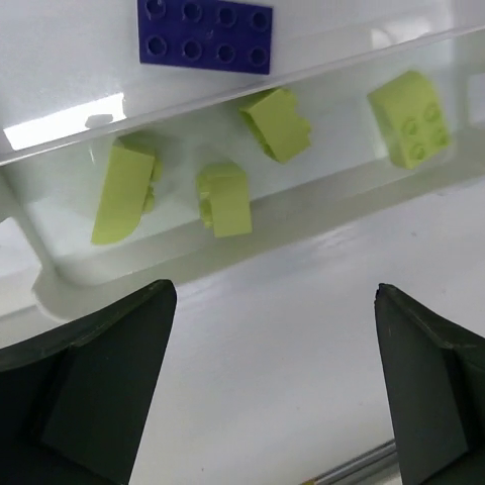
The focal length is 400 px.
Q1. Is the yellow-green lego near (405, 106) less than 10 cm away from the gripper tips or not? Return a boolean.
A1. false

Q2. Can you tell how far the purple brick near (206, 34) is from the camera in centimeters? Roughly is fine.
A2. 19 cm

Q3. Sideways distance, fingertips to the purple brick near (206, 34) in centimeters? Roughly is fine.
A3. left 3 cm

